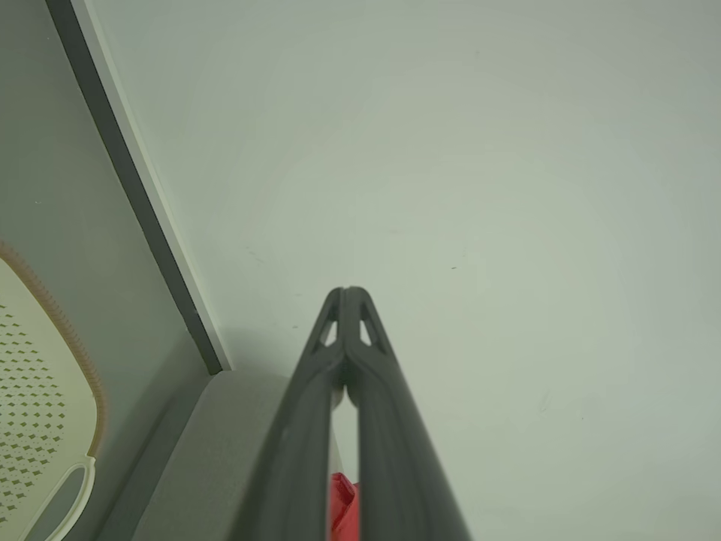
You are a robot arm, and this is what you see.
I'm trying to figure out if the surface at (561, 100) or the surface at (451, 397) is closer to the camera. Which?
The surface at (561, 100).
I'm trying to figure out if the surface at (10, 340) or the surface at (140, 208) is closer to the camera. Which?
The surface at (10, 340).
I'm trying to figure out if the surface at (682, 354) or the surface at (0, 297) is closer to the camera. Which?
The surface at (0, 297).
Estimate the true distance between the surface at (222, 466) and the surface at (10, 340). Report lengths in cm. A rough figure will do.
39 centimetres.
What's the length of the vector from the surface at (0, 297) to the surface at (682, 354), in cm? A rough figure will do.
105 centimetres.
